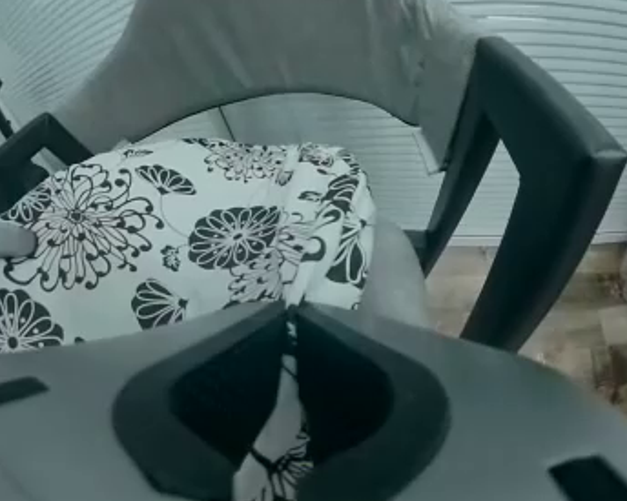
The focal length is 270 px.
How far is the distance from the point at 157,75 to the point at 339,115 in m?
0.330

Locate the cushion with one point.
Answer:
(172, 230)

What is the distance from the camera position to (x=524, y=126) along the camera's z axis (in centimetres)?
8.7

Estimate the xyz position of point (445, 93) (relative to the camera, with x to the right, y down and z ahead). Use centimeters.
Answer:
(9.3, -10.3, 15.8)

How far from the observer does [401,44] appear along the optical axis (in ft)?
0.593

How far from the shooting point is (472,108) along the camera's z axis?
13.7 cm

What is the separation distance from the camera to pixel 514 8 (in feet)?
0.829

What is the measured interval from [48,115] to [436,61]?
17.29 inches

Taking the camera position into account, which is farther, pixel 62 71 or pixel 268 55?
pixel 62 71

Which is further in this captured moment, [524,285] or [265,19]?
[265,19]

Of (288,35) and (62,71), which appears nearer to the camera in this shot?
(288,35)

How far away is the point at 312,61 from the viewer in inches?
10.77

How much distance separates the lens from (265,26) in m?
0.260

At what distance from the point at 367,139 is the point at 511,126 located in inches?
17.56

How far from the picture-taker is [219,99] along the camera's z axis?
0.342 m

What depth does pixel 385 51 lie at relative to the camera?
0.206m

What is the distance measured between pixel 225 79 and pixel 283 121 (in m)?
0.208

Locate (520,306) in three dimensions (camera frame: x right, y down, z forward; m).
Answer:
(0.090, 0.029, 0.109)
